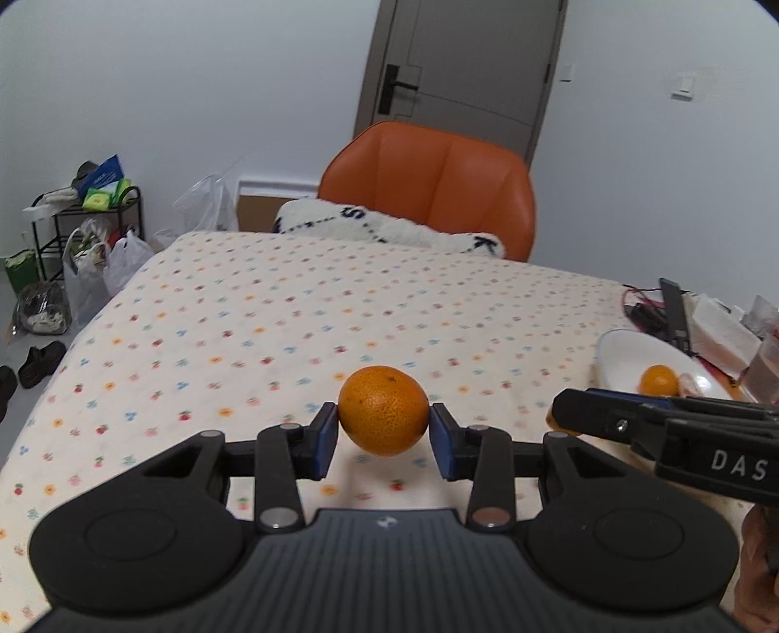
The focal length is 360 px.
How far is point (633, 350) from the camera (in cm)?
30.0
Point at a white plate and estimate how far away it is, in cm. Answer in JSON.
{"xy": [626, 354], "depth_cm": 29.6}
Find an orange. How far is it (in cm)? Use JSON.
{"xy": [382, 405], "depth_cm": 14.0}
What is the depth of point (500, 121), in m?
1.457
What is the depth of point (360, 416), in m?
0.142
